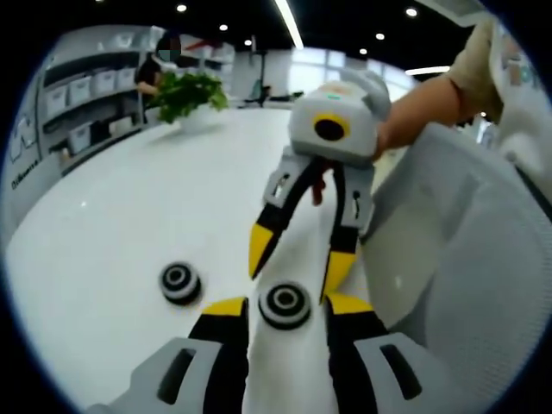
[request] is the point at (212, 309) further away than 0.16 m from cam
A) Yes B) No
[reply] B) No
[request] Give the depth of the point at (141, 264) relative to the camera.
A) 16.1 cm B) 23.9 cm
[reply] A) 16.1 cm
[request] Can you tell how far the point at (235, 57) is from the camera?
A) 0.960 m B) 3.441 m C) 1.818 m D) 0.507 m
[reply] B) 3.441 m
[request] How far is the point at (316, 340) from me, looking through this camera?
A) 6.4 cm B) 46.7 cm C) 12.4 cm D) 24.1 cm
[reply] C) 12.4 cm
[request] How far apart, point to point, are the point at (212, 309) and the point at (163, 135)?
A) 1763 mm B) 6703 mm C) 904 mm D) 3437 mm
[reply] C) 904 mm
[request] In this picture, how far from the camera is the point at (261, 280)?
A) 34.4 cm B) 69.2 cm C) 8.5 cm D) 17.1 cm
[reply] D) 17.1 cm
